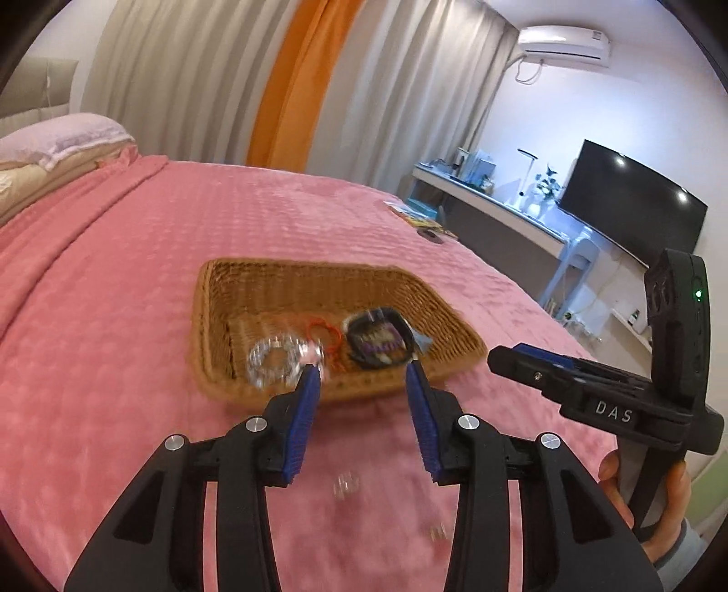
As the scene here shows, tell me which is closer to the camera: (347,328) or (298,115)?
(347,328)

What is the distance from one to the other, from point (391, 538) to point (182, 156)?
79.75 inches

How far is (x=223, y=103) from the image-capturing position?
4.128ft

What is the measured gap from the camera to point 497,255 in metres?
1.825

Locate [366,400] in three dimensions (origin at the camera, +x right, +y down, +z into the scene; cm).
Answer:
(0.3, 9.6, 26.2)

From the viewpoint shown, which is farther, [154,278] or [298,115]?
[298,115]

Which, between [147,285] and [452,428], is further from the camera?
[147,285]

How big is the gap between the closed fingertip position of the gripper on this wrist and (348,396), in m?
0.072

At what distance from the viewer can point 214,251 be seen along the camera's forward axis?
1.335ft

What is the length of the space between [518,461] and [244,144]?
1964 millimetres

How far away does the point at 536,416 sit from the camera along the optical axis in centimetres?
30.0

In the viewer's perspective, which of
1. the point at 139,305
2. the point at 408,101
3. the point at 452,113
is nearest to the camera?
the point at 139,305

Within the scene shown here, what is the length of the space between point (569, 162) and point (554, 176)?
0.164m

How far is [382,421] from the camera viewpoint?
0.806 feet

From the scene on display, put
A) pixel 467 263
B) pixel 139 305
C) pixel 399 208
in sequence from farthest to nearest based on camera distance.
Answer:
pixel 399 208 → pixel 467 263 → pixel 139 305

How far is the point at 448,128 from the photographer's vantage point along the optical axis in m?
1.951

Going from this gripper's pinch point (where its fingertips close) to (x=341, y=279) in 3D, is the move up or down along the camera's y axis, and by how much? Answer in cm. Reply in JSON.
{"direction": "up", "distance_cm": 6.3}

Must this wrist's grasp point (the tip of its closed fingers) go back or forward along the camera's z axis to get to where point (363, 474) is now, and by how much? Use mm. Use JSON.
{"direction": "forward", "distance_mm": 63}

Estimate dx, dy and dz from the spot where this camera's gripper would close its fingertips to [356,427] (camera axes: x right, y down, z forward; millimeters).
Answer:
(-6, 77, 101)

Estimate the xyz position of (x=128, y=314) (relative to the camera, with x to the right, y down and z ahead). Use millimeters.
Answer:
(-268, 15, 236)

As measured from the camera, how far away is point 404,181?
212.2cm

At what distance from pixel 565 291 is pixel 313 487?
1.825 m

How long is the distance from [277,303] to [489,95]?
266.6 cm

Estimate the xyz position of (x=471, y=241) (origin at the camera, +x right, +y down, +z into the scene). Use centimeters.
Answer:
(85.1, -47.8, 206.7)

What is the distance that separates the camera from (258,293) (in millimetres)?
308

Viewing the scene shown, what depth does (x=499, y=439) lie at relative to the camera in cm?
6.9

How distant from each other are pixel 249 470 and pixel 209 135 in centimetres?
194.8
